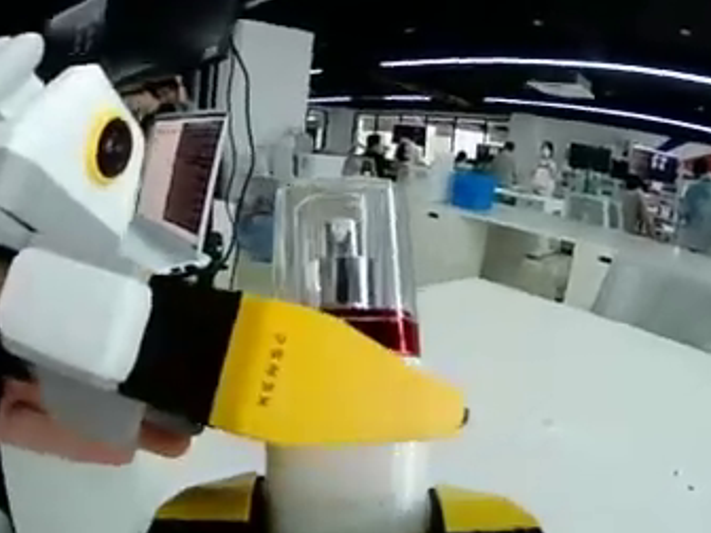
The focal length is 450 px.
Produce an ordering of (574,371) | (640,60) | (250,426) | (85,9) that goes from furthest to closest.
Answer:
(640,60) → (85,9) → (574,371) → (250,426)

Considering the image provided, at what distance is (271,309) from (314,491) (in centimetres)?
4.5

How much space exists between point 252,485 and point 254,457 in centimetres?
38.4

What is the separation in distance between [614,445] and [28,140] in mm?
636

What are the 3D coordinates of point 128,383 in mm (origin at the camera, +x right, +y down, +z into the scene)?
(-45, 23, 78)

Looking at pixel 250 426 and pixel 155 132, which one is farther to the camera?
pixel 155 132

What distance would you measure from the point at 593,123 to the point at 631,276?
498.9 centimetres

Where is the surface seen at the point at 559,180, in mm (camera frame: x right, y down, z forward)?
(2505, -1077, 5011)

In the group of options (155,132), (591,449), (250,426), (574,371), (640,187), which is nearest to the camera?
(250,426)

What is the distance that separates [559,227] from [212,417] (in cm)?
296.2

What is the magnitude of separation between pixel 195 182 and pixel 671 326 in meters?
1.15

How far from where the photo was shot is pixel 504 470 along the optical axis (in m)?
0.44

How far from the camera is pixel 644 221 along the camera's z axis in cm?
352.5

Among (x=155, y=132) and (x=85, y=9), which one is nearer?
(x=155, y=132)

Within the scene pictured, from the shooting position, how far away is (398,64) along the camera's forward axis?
517.4 cm

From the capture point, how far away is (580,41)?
12.191ft

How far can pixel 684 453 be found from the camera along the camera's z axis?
0.44m

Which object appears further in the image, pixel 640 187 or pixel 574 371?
pixel 640 187

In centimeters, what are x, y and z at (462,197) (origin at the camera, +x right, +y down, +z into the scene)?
(72.8, -47.4, 296.2)

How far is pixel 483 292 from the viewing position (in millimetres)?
1107

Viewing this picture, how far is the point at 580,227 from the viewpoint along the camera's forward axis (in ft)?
9.12

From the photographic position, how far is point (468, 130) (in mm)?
5461

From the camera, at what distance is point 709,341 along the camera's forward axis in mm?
831
